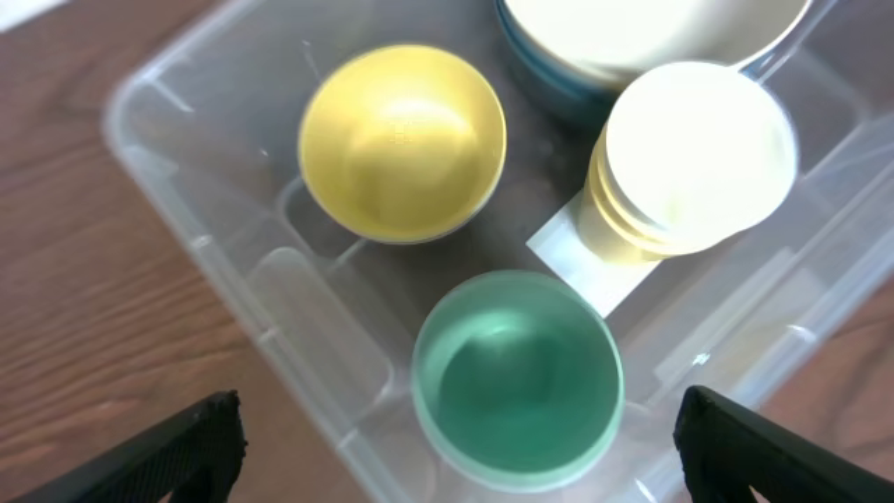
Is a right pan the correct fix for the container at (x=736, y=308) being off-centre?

Yes

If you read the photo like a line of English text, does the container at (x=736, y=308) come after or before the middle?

After

